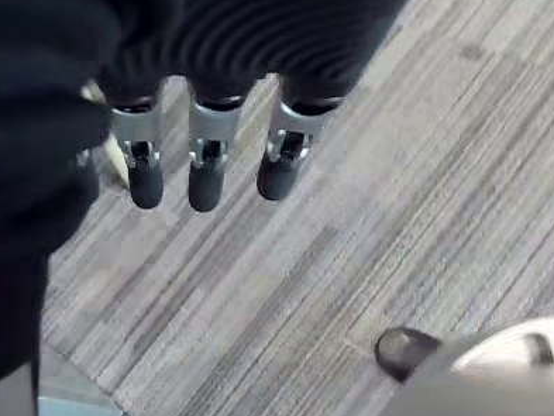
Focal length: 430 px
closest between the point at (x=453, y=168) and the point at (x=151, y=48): the point at (x=151, y=48)
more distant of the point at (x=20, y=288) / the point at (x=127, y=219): the point at (x=127, y=219)
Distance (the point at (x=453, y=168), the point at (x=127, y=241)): 489mm
